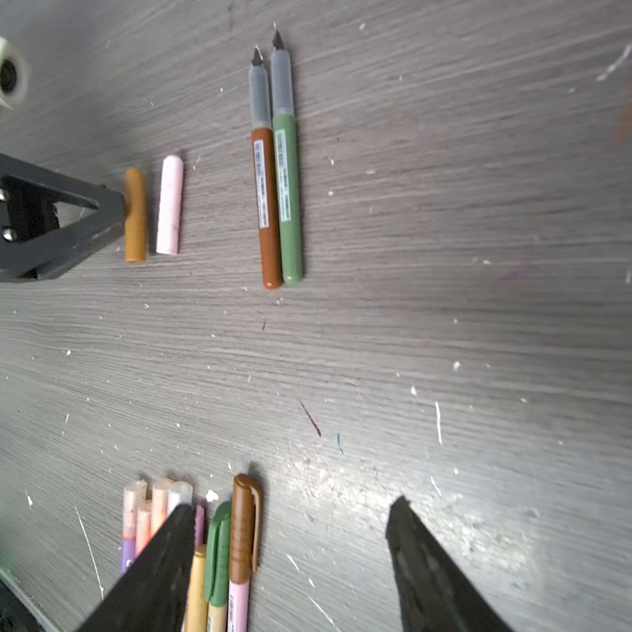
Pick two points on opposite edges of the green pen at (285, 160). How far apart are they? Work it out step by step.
Actual size ≈ 12.7 cm
Opposite edges: (277, 31), (294, 283)
Apparent size = √((294 − 277)² + (283 − 31)²) = 253 px
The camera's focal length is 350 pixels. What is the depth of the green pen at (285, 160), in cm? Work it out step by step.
Depth = focal length × actual size ÷ apparent size = 350 × 12.7 ÷ 253 = 17.6 cm
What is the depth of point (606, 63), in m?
0.122
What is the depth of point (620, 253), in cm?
12.2
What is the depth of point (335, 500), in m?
0.182
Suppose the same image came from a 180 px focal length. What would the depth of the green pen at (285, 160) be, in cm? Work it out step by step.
Depth = focal length × actual size ÷ apparent size = 180 × 12.7 ÷ 253 = 9.0 cm
